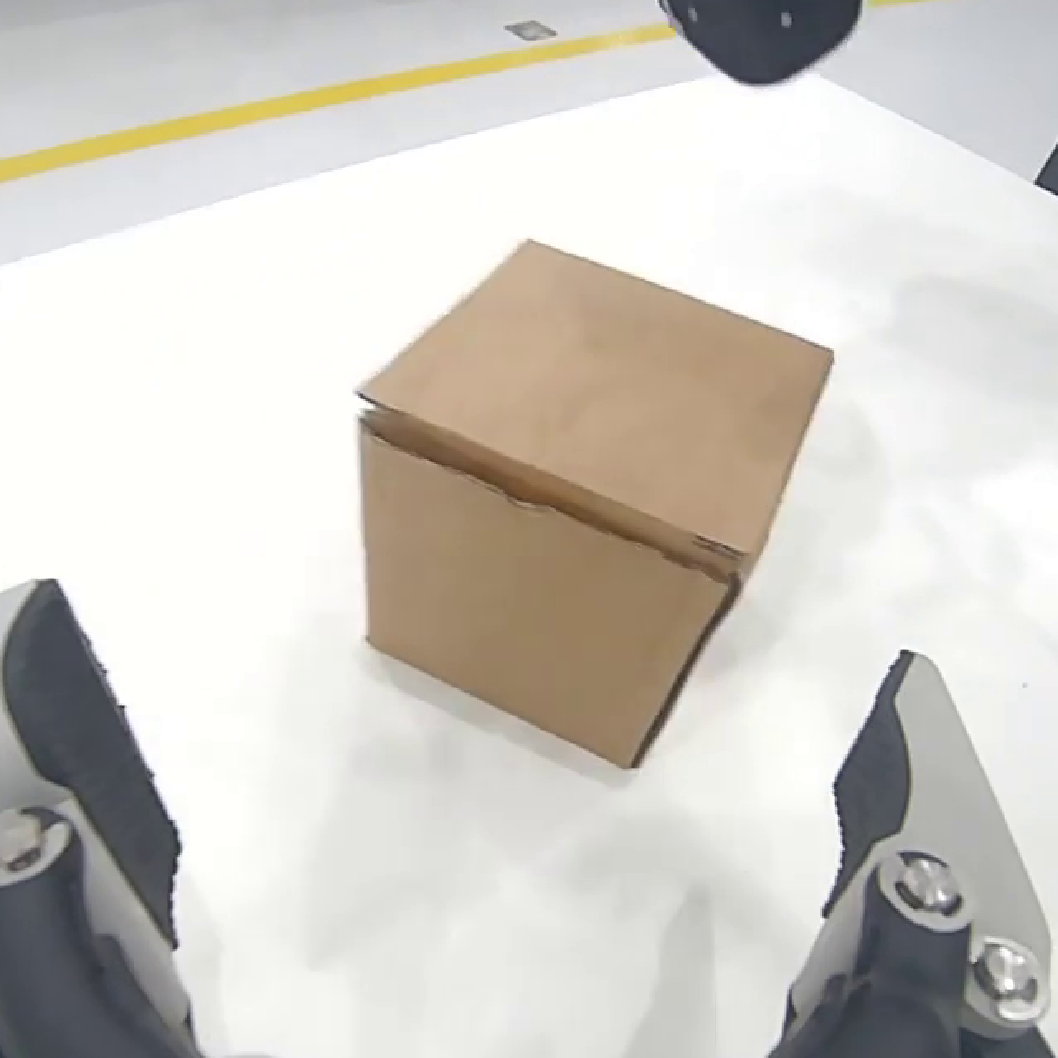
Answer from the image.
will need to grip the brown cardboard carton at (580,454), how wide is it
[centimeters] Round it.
approx. 8 cm

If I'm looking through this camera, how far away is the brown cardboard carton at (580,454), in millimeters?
approx. 150 mm

